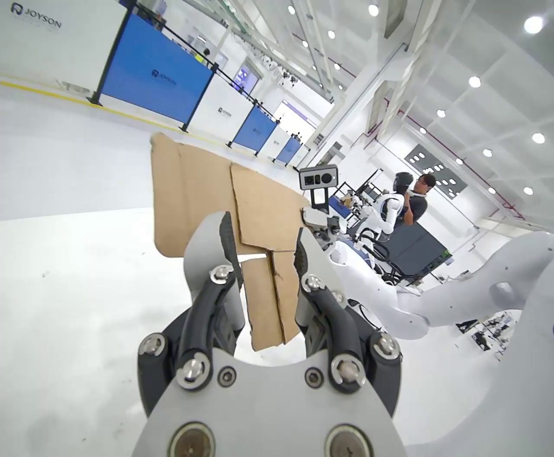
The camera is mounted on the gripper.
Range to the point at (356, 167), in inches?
295
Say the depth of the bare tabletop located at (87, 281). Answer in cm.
35
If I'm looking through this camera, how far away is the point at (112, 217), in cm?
48
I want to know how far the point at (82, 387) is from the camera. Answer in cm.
25
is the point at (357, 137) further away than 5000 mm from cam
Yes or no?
yes
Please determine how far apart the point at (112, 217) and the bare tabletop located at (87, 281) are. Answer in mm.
191
